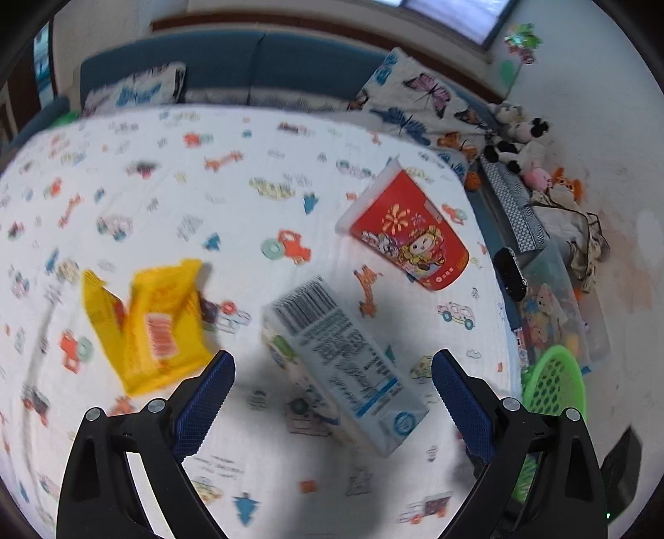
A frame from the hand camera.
Operator: How far back from the lens is the crumpled yellow snack wrapper seen at column 150, row 324?
Robot: Roughly 13.9 cm.
Operator: How far away from the viewer does the red paper cup seen at column 409, row 239 sit?
Robot: Looks like 20.4 cm.
Operator: The crumpled yellow snack wrapper seen at column 150, row 324 from pixel column 240, row 234, distance?
Robot: Close to 11.6 cm.
Operator: Quick one: depth of pixel column 272, row 129?
Robot: It's roughly 31.0 cm from the lens.
Operator: distance from camera to pixel column 294, row 301?
Robot: Roughly 13.8 cm from the viewpoint.
Operator: How far into the scene is pixel column 485, row 317, counting from the camera?
Robot: Somewhere near 25.8 cm.
Operator: In this picture, how far from the camera is pixel column 119, row 251?
Robot: I'd estimate 17.8 cm.
Operator: Let me know whether pixel column 283, row 456 is farther from the camera than 9 cm. True or false?
Robot: True
